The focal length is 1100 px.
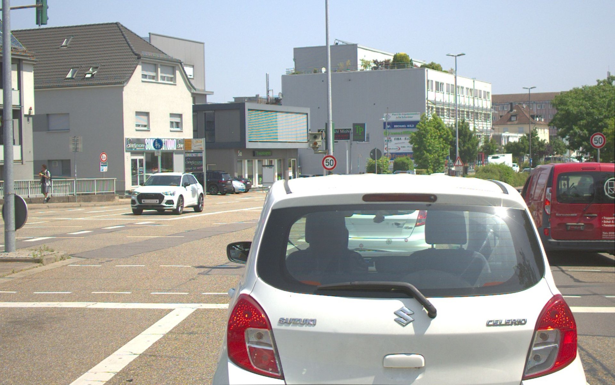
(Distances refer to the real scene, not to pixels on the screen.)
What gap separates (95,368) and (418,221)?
494 centimetres

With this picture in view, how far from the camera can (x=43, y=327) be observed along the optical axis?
11.1m

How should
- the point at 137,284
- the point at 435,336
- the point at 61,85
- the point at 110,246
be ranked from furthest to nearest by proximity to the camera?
the point at 61,85, the point at 110,246, the point at 137,284, the point at 435,336

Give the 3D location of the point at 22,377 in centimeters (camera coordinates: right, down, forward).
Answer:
(-215, 142, 833)

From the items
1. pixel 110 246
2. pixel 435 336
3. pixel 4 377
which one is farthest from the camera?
pixel 110 246

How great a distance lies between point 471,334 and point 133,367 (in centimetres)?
487

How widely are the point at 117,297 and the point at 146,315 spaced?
182 centimetres

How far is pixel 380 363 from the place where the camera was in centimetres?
437

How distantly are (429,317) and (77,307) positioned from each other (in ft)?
29.5

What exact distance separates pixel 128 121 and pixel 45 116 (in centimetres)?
685

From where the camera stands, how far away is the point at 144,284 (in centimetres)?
1528

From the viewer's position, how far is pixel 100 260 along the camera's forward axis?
1933 centimetres

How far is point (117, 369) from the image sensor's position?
342 inches

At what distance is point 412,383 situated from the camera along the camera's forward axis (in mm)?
4362

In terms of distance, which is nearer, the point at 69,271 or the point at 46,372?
the point at 46,372

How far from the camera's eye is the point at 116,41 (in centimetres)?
7949

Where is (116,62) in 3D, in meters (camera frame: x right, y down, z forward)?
(-13.36, -8.85, 77.58)

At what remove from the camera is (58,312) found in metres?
12.3

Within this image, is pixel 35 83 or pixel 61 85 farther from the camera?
pixel 61 85

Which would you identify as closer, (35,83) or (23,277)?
(23,277)

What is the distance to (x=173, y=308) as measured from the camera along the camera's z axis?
41.5ft

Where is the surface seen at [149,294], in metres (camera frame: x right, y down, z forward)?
(-1.99, 1.34, 13.98)

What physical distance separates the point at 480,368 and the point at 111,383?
4.38 metres
